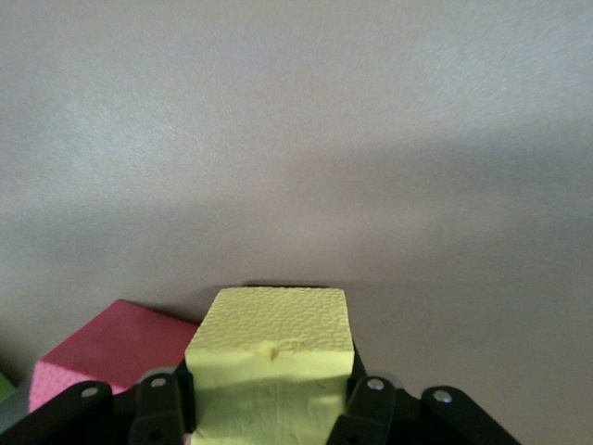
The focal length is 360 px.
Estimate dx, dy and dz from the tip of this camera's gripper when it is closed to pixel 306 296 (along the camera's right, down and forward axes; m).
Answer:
(0.013, -0.030, 0.001)

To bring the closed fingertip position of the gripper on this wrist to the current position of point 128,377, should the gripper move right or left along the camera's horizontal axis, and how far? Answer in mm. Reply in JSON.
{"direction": "left", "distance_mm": 56}

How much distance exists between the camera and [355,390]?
0.111m

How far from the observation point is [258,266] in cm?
18.3

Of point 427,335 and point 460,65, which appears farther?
point 427,335

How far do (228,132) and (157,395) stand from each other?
4.51 inches

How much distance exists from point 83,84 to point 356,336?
7.19 inches

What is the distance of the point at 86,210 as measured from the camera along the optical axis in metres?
0.181

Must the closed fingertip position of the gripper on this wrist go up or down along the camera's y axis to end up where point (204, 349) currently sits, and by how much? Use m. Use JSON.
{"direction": "up", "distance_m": 0.020}

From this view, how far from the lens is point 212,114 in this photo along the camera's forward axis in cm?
16.8

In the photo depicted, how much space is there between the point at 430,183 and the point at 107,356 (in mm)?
161

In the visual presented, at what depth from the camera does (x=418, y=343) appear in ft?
0.619

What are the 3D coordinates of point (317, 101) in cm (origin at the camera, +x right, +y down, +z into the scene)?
(0.8, -5.8, 16.5)

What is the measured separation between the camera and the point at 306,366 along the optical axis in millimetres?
123

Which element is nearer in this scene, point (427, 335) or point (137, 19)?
point (137, 19)

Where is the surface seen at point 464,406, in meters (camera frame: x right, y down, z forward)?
(0.048, 0.052, 0.102)

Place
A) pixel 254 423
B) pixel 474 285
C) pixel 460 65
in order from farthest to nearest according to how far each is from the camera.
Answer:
1. pixel 474 285
2. pixel 460 65
3. pixel 254 423

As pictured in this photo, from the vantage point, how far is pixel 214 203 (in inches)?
6.98

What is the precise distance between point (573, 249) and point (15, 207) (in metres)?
0.280

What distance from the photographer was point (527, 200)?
0.560 feet

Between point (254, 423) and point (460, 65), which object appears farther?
point (460, 65)

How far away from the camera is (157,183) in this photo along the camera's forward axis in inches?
6.94

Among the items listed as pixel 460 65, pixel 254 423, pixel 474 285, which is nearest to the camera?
pixel 254 423

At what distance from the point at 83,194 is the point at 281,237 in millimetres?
101

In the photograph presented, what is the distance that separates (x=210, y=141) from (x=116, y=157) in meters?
0.048

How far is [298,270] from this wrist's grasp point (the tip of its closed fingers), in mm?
45

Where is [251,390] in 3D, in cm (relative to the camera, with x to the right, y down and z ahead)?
(-1.7, 5.7, 12.5)
